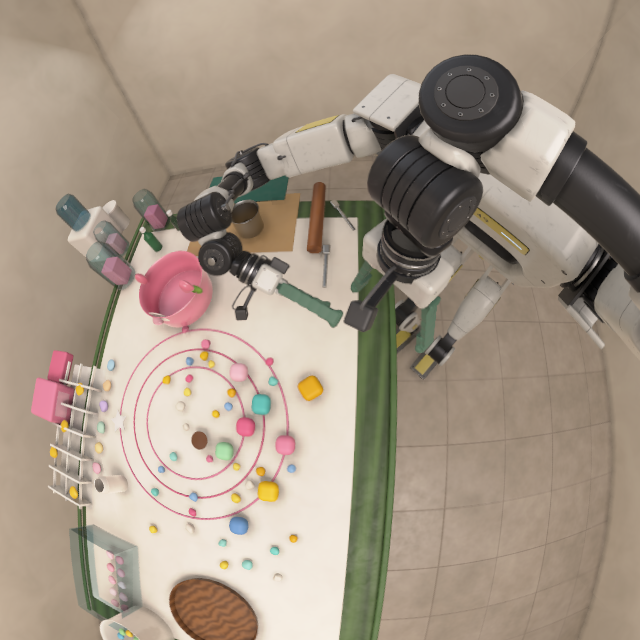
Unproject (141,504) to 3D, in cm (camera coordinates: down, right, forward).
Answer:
(61.3, -59.3, 73.2)

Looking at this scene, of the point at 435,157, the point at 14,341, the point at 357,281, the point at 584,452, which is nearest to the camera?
the point at 435,157

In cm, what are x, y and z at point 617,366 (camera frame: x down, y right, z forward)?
(31.1, 199.2, 126.3)

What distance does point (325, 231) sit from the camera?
41.37 inches

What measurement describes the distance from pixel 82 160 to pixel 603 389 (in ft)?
12.788

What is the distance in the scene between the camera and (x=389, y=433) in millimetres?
778

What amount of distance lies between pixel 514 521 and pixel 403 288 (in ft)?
5.783

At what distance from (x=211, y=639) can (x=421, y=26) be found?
3.134 meters

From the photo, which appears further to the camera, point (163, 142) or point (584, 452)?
point (163, 142)

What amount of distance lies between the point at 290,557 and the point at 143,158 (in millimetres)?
2893

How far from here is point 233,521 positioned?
0.672 metres

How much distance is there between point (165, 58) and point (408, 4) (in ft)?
5.498

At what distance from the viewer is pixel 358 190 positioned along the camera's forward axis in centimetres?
211.0

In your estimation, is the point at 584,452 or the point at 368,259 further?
the point at 584,452

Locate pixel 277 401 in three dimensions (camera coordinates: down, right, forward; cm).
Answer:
(23.7, -12.3, 83.7)

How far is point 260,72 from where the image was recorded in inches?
61.39

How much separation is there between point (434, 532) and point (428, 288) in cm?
156.7

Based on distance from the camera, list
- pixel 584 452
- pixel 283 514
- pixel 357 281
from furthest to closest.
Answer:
pixel 584 452 → pixel 283 514 → pixel 357 281

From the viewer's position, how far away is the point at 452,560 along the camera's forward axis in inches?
44.48

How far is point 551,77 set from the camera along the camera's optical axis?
1166mm

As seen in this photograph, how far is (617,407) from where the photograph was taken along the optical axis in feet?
3.964

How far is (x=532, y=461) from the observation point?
127.7cm

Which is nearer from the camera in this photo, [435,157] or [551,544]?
[435,157]
